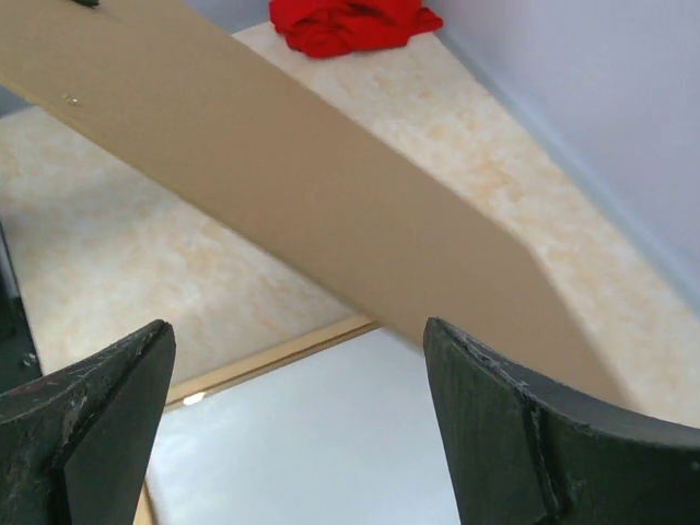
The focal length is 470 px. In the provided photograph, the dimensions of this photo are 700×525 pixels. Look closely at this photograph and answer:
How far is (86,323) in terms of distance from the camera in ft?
1.732

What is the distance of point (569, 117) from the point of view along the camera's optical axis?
662 mm

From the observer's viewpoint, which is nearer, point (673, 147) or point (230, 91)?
point (230, 91)

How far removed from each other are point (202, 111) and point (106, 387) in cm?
15.6

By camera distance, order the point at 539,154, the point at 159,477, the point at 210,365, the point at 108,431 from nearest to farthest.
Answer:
the point at 108,431 → the point at 159,477 → the point at 210,365 → the point at 539,154

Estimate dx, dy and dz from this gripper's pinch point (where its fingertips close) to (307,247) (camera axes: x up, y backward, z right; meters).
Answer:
(0.027, -0.040, -0.001)

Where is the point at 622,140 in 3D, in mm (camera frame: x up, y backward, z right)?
(150, -607, 334)

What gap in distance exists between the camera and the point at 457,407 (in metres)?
0.120

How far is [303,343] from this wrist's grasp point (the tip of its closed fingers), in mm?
389

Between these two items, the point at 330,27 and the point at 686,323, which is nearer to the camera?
the point at 686,323

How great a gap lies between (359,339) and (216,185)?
39.3 cm

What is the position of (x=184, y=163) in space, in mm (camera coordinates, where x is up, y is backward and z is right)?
(37, -173, -62)

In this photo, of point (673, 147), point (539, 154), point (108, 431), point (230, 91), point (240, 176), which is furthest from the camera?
point (539, 154)

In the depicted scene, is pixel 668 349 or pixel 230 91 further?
pixel 668 349

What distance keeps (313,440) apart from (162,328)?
39.6cm

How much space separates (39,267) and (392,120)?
0.511 metres

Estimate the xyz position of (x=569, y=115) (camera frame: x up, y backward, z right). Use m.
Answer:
(0.198, -0.661, 0.294)

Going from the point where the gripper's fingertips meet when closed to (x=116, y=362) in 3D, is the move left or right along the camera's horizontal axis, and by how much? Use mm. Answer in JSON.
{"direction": "left", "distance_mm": 36}

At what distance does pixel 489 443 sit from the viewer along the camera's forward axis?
0.100 m

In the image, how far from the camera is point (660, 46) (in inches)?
20.67

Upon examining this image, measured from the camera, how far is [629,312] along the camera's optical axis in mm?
585

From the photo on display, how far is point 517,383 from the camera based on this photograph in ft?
0.318

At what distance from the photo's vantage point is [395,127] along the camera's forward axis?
68.7 centimetres

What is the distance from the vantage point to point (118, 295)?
1.791 feet

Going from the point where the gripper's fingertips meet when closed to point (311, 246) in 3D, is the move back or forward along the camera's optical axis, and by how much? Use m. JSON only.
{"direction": "forward", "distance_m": 0.043}

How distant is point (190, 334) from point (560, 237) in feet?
1.555

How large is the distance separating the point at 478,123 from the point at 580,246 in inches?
8.85
